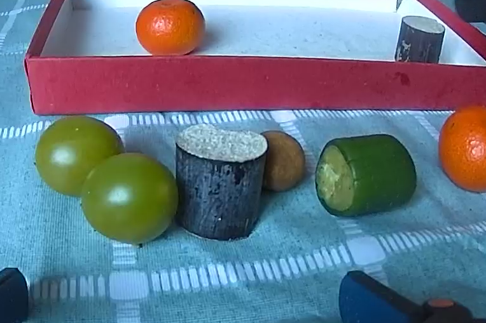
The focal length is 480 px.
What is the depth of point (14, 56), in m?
0.318
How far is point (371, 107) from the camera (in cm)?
26.4
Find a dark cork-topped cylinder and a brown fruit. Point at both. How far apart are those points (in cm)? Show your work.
Dark cork-topped cylinder: at (221, 166), depth ≈ 16.8 cm
Brown fruit: at (284, 160), depth ≈ 19.3 cm
Gap across the image ≈ 2.8 cm
Depth gap = 19.3 − 16.8 = 2.5 cm
Straight-line distance = √(gap across the image² + depth gap²) = √(2.8² + 2.5²) = 3.8 cm
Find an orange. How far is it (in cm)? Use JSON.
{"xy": [478, 146], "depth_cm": 19.2}
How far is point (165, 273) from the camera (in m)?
0.167
